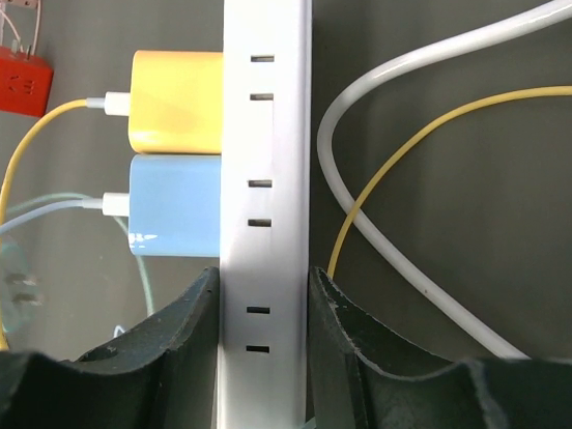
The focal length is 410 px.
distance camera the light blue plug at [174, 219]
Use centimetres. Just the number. 16.0
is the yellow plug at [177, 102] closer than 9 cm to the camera Nope
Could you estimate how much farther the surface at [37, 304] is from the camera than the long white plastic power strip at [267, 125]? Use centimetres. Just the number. 35.7
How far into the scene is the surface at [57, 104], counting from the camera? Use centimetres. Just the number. 45.2
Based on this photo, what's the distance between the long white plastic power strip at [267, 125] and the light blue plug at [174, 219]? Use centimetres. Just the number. 5.8
